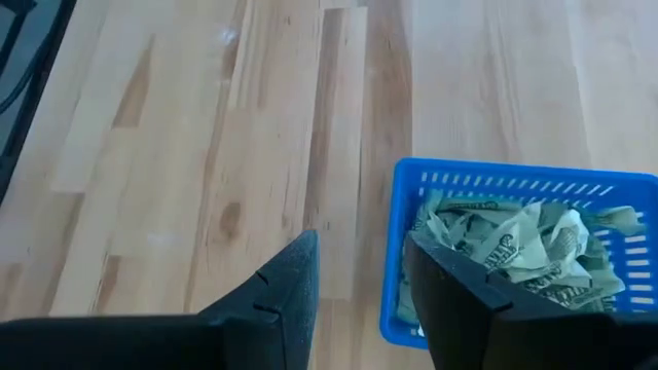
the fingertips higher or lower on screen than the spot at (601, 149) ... lower
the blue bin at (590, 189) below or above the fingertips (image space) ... above
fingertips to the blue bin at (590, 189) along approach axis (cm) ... 10.3
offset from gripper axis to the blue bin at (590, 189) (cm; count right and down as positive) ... [15.2, 2.0]
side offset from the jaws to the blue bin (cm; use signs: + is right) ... 15.2
